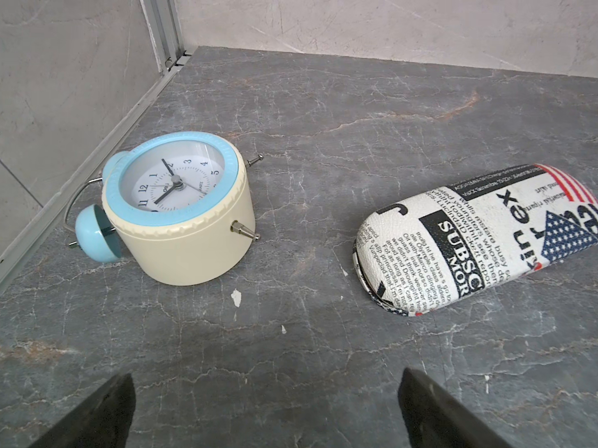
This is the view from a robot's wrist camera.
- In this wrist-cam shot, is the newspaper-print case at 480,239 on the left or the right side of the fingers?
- Pretty sure it's right.
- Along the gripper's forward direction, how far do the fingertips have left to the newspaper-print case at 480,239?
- Looks like 6.9 cm.
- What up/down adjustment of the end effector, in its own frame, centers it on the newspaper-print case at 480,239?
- 2.0 cm up in the tool frame.
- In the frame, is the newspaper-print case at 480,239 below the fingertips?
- No.
